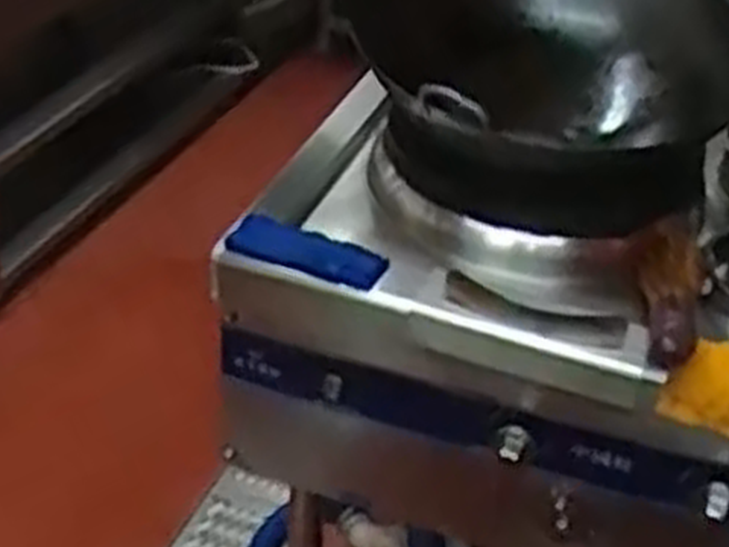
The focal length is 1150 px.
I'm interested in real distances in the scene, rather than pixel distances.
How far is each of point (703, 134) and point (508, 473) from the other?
465 millimetres

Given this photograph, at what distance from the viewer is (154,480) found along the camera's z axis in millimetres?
2208

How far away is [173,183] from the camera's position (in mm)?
2486

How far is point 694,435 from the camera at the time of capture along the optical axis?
116.6 centimetres

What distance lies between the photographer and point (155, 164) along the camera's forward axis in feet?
8.175

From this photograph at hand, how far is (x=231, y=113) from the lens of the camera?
8.708 feet

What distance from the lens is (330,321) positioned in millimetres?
1254

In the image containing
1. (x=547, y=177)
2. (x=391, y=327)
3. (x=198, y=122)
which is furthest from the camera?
(x=198, y=122)

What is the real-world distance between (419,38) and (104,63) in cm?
100.6

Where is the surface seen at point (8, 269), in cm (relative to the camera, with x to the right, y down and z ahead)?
(-69.9, -0.8, 228.6)

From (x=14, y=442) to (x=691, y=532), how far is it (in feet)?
4.411

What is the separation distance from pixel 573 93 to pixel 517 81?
0.259ft

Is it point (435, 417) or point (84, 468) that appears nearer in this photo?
point (435, 417)

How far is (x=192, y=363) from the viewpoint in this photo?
216.5cm

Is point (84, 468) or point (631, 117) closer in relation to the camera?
point (631, 117)

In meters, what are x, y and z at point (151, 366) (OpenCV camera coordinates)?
(-0.397, 0.174, 2.164)

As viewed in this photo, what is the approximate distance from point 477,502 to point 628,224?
0.392 m

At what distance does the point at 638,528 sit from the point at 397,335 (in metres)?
0.346

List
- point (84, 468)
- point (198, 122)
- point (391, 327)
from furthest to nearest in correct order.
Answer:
point (198, 122)
point (84, 468)
point (391, 327)

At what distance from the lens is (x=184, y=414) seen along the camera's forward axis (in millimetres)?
2186

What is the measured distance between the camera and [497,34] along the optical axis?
1.564m

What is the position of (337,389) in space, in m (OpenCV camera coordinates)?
(-0.030, 0.132, 1.310)

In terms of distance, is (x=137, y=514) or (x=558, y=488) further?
(x=137, y=514)
